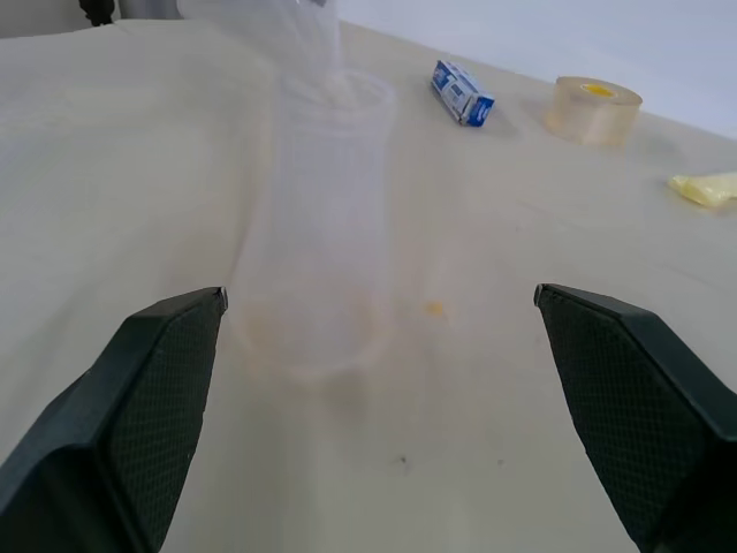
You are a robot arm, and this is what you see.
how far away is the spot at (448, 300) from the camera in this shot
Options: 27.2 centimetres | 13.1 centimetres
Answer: 27.2 centimetres
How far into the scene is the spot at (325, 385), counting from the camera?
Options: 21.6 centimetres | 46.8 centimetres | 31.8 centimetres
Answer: 21.6 centimetres
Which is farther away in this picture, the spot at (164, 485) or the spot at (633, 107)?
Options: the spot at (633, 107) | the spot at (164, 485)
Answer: the spot at (633, 107)
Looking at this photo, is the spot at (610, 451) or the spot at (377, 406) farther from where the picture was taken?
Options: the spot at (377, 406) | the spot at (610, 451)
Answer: the spot at (377, 406)
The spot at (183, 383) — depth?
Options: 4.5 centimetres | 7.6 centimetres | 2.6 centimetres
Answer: 7.6 centimetres
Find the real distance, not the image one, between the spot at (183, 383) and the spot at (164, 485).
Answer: 1.6 centimetres
